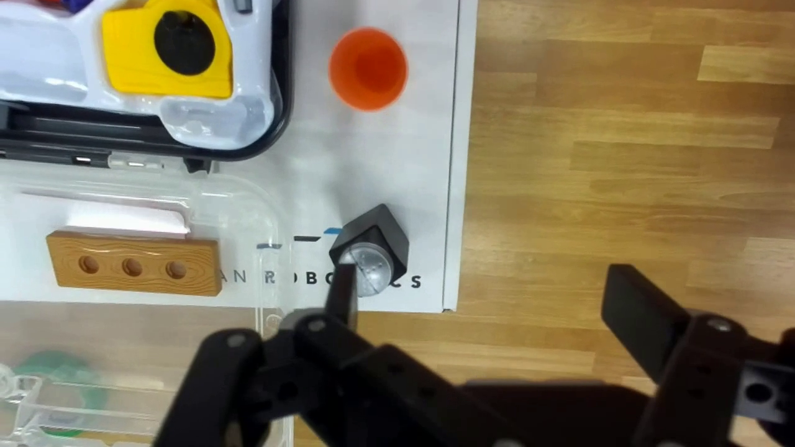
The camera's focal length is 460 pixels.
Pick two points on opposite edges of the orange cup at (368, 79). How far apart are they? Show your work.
Physical size ≈ 4.0 cm
Endpoints: (368, 27), (368, 111)
Size in pixels = 111 - 27 = 84 px
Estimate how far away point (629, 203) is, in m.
0.41
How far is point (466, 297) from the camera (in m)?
0.45
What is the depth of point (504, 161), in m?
0.40
